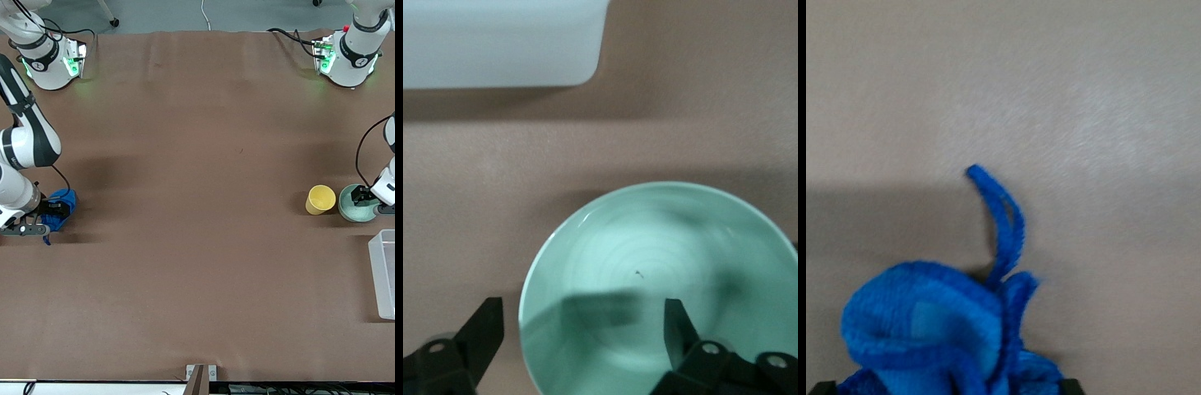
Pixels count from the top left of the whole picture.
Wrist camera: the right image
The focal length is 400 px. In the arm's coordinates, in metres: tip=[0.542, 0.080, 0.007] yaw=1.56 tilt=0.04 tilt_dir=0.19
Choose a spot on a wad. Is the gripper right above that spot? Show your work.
Wad: pixel (931, 346)
Spot straight below the gripper: (948, 389)
Offset right in the picture ≈ -0.003 m
Offset up in the picture ≈ 0.035 m
Picture right, in the arm's axes = (cos(yaw), sin(yaw)) = (cos(1.56), sin(1.56)) = (0.011, 1.000)
Picture up, in the arm's axes = (-sin(yaw), cos(yaw)) = (-1.000, 0.011)
Move = offset right × picture right + offset up × picture up = -0.003 × (0.011, 1.000) + 0.035 × (-1.000, 0.011) = (-0.035, -0.003) m
Goal = tip + move = (0.542, 0.080) + (-0.035, -0.003) = (0.507, 0.077) m
Distance to move = √((-0.035)² + (-0.003)²) = 0.035 m
Lined up (within 0.02 m)? 0.035 ≥ 0.02, so no
